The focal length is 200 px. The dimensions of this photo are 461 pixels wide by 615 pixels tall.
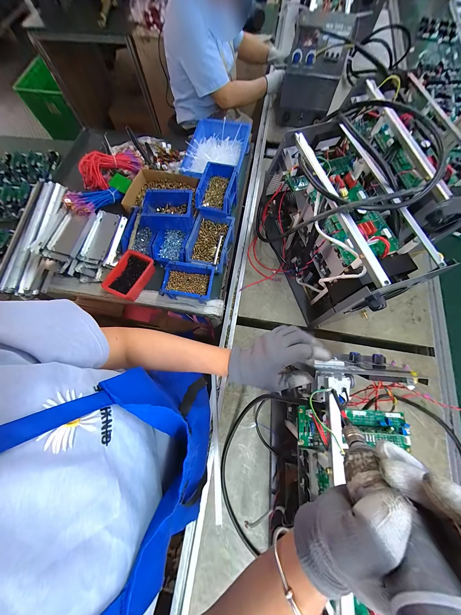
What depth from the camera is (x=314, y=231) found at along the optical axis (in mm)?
474

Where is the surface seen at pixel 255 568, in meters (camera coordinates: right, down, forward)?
(0.027, 0.277, 0.217)

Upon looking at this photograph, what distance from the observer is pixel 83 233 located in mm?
655

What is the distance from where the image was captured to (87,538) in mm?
154

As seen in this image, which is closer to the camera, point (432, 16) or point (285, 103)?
point (285, 103)

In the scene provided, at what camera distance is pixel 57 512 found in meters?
0.15

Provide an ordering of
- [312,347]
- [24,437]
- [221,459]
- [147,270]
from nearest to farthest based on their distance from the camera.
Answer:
[24,437], [312,347], [221,459], [147,270]

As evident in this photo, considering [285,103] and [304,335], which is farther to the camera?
[285,103]

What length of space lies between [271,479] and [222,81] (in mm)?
1413

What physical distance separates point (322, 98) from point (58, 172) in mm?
1145

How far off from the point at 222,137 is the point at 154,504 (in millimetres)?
1055

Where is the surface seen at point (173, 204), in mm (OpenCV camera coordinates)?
(-177, -321, 638)

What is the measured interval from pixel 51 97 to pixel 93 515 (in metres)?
2.62

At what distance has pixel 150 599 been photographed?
183mm

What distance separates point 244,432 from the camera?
0.56 meters

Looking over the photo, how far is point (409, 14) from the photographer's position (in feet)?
3.91

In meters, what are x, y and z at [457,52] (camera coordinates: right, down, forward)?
(1.127, -1.270, 1.018)

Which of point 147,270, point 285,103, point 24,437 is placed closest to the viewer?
point 24,437

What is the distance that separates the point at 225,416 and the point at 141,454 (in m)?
0.38

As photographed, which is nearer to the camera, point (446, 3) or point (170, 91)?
point (170, 91)

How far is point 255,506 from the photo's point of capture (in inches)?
20.08

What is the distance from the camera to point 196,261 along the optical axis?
0.65 m

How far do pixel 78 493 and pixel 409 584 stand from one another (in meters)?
0.22
